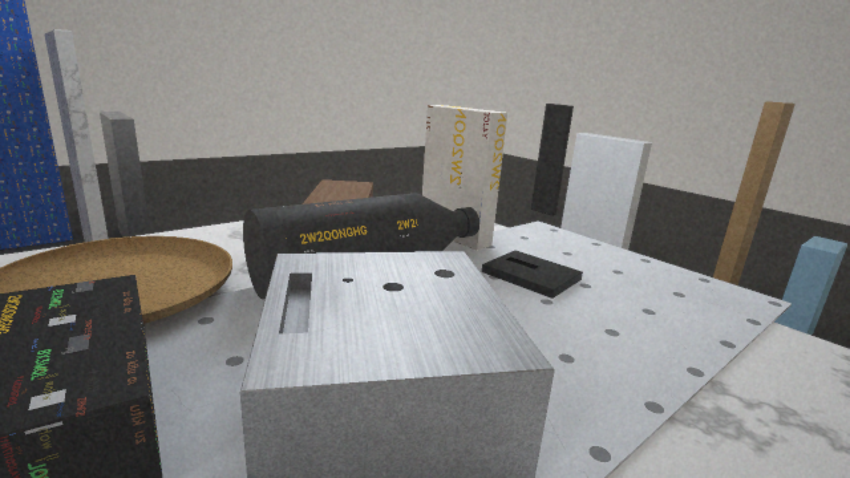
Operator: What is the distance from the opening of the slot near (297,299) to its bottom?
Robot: 1.0cm
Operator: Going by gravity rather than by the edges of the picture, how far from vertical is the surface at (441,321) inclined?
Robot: 90 degrees
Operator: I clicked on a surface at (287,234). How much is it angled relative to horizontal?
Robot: 49 degrees
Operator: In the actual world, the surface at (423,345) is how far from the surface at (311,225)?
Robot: 18.3cm
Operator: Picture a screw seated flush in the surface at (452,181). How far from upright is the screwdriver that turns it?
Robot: 90 degrees
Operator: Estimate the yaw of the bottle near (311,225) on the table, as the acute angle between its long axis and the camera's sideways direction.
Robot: 35 degrees
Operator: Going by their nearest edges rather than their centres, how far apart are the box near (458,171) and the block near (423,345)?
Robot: 17.8cm
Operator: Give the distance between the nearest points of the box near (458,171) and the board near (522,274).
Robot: 3.6cm
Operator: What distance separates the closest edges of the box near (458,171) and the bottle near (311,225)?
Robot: 1.2cm
